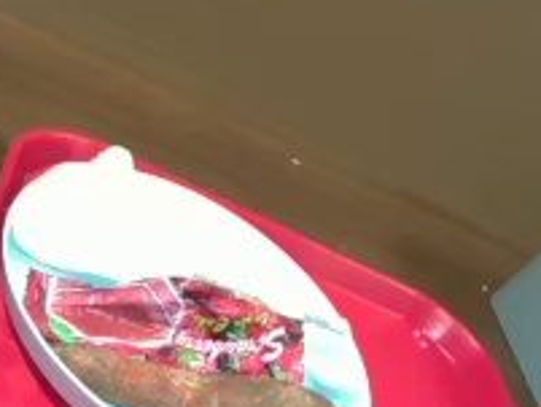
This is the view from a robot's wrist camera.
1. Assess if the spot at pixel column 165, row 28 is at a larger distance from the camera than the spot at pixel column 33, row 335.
yes
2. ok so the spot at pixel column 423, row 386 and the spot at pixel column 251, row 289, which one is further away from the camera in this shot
The spot at pixel column 423, row 386 is more distant.
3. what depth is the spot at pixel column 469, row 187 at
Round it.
The depth is 0.70 m.
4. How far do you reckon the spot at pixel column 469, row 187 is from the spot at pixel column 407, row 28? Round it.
About 0.15 m, straight-line.
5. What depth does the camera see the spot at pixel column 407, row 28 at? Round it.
About 0.62 m.
